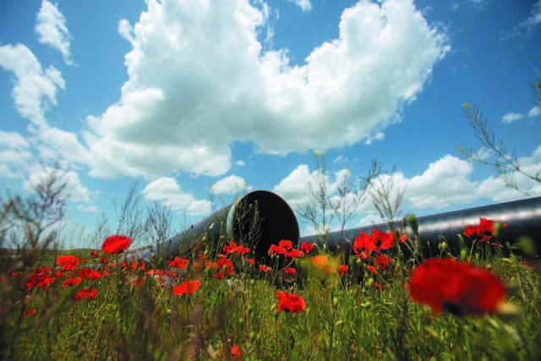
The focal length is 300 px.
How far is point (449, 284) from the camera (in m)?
0.224
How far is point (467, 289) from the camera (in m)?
0.222
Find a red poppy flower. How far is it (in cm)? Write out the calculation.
Position in the image: (456, 287)
Endpoints: (411, 280), (504, 295)
Size in the image = sqrt((504 - 411)**2 + (295 - 280)**2) = 94 px
Real size ~ 7.0 cm
Depth = focal length * real size / size in the image = 300 * 7.0 / 94 = 22.3 cm
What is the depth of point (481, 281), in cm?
22.1
